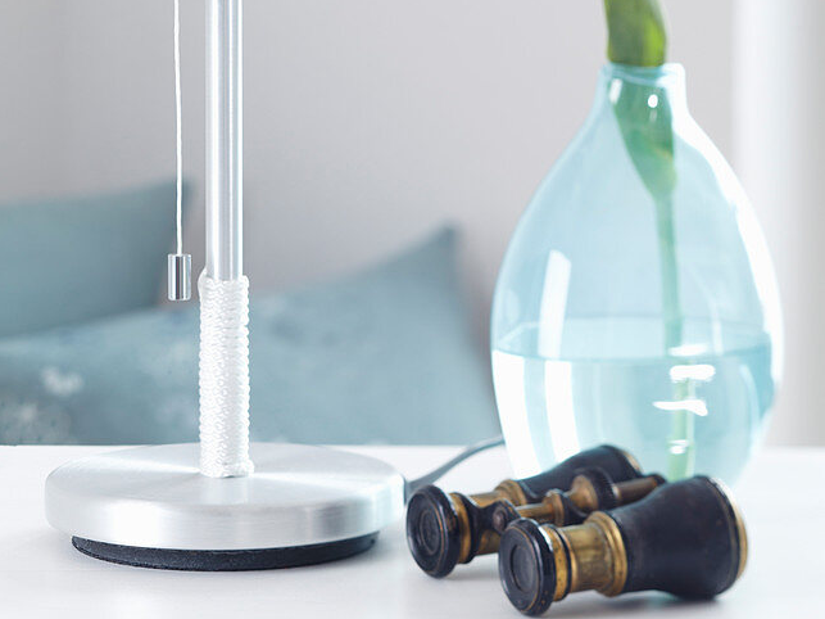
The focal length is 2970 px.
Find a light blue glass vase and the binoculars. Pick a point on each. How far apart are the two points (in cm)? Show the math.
Light blue glass vase: at (639, 297), depth ≈ 121.8 cm
Binoculars: at (585, 533), depth ≈ 113.3 cm
Difference in the image plane ≈ 8.6 cm
Depth difference = 121.8 - 113.3 = 8.5 cm
Straight-line distance = √(difference in the image plane² + depth difference²) = √(8.6² + 8.5²) = 12.1 cm
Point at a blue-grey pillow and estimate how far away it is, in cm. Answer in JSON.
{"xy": [295, 366], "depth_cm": 190.8}
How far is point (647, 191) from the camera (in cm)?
123.1
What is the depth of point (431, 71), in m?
2.171
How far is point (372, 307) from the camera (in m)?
1.998
